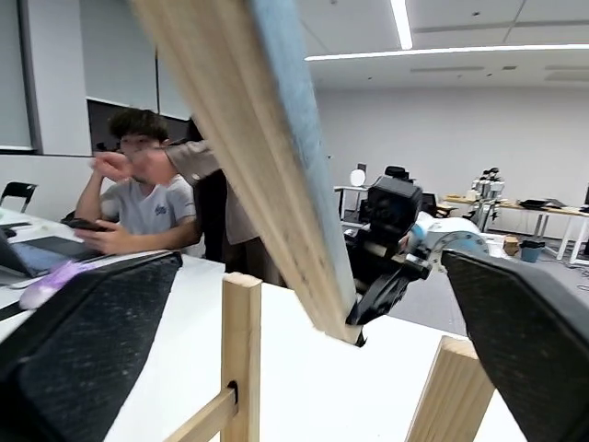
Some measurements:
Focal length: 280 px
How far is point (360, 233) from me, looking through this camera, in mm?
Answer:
About 253 mm.
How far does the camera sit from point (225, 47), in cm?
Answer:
About 7.9 cm.
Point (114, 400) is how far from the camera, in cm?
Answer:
About 6.5 cm.
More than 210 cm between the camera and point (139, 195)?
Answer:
No.
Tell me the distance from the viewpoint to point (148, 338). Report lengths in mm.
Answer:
About 79 mm.
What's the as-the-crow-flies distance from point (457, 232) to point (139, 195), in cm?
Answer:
About 113.5 cm.
